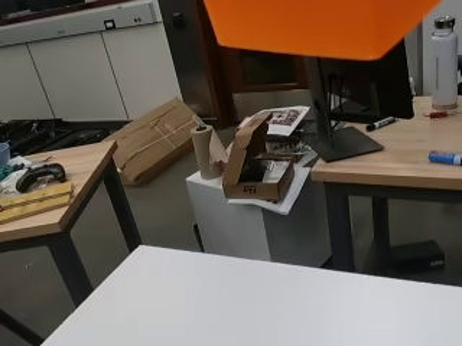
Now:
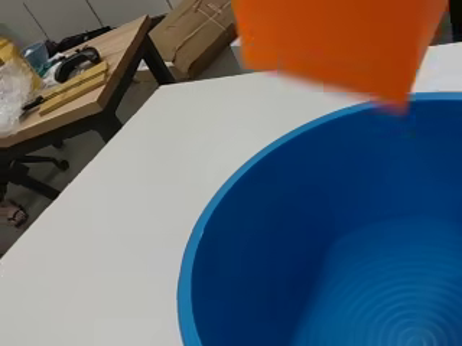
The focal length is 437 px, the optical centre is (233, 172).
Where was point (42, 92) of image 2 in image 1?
[0, 199]
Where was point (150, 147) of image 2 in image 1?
[129, 312]
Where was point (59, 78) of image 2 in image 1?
[20, 188]
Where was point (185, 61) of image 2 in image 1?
[134, 171]
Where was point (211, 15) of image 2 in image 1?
[165, 133]
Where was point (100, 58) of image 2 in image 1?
[65, 176]
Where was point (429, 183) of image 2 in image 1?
out of view
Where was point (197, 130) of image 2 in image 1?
[172, 304]
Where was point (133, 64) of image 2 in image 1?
[95, 186]
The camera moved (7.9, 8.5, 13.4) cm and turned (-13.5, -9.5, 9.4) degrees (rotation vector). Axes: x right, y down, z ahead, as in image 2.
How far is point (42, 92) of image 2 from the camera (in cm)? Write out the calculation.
Same point in image 1: (0, 199)
Lens distortion: small
Corrected for the turn = (0, 199) rotated by (13.5, 9.5, -9.4) degrees = (84, 127)
Shift in x = 84 − 42 = 42 px
Pixels from centre = 84 − 233 = -149 px
Depth = (focal length × move right − pixels from centre × move ahead) / shift = (437 × 7.9 − (-149) × 13.4) / 42 = (3452.3 − (-1996.6)) / 42 = 5448.9 / 42 = 129.7 cm
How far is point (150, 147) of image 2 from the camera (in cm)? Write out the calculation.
Same point in image 1: (129, 312)
Lens distortion: small
Corrected for the turn = (129, 312) rotated by (13.5, 9.5, -9.4) degrees = (221, 211)
Shift in x = 221 − 150 = 71 px
Pixels from centre = 221 − 233 = -12 px
Depth = (focal length × move right − pixels from centre × move ahead) / shift = (437 × 7.9 − (-12) × 13.4) / 71 = (3452.3 − (-160.8)) / 71 = 3613.1 / 71 = 50.9 cm
